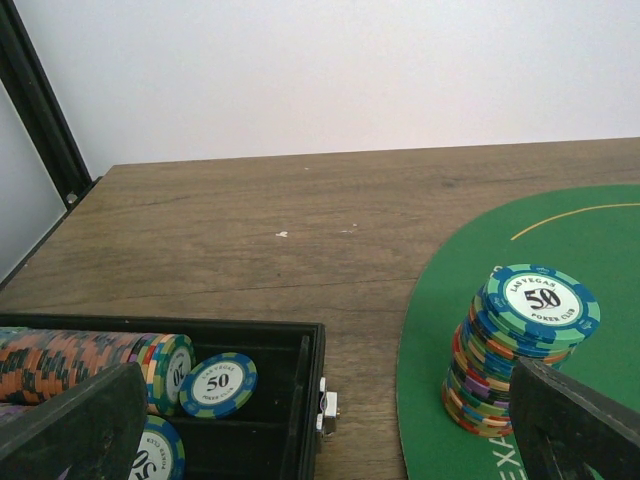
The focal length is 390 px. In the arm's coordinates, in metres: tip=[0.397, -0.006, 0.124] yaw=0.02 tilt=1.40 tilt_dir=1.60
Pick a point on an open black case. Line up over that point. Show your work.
Open black case: at (300, 400)
Where the gripper would land: below the image
Gap right in the image ≈ -0.013 m
Gap up in the image ≈ 0.042 m
Image right, in the arm's axes = (cos(yaw), sin(yaw)) = (cos(0.02), sin(0.02)) = (1.000, 0.020)
Image up, in the arm's axes = (-sin(yaw), cos(yaw)) = (-0.020, 1.000)
Move = gap right · image right + gap up · image up = -0.013 · (1.000, 0.020) + 0.042 · (-0.020, 1.000) = (-0.014, 0.042) m
Target = tip + move = (0.397, -0.006) + (-0.014, 0.042) = (0.383, 0.036) m
Distance to move = √((-0.014)² + 0.042²) = 0.044 m
Lined up before moving (within 0.02 m)? 0.044 ≥ 0.02, so no
